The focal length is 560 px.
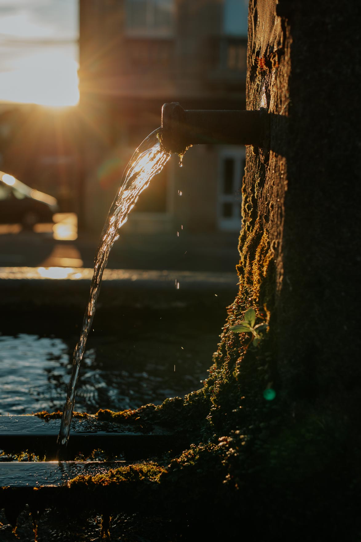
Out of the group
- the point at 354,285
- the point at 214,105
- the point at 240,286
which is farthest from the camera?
the point at 214,105

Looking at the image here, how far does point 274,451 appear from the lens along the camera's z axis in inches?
55.1

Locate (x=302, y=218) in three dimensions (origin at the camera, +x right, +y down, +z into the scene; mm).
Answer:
(310, -132, 1437)

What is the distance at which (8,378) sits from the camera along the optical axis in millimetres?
3152

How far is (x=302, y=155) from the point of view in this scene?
4.66 ft

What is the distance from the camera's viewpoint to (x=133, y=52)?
52.0 ft

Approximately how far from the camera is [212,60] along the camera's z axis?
1580cm

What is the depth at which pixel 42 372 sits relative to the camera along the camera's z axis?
10.8ft

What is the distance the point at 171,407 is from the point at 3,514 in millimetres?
654

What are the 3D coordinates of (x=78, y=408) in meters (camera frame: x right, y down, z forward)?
(-0.50, 0.68, 2.79)

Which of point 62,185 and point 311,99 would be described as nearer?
point 311,99

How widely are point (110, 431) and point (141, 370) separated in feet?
4.58

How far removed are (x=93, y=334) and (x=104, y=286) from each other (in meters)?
0.40

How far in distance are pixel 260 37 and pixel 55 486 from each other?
1.54 metres

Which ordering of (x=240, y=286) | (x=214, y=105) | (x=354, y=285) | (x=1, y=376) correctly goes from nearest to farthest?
(x=354, y=285)
(x=240, y=286)
(x=1, y=376)
(x=214, y=105)

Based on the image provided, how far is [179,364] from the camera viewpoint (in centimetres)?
337

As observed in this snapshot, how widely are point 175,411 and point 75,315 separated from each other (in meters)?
2.30

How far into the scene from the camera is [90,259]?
36.0 ft

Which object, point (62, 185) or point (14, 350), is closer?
point (14, 350)

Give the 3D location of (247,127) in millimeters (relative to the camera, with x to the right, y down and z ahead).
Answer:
(204, -435, 1717)

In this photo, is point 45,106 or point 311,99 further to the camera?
point 45,106

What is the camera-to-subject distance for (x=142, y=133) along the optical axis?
1709 centimetres

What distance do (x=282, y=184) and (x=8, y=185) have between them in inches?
644
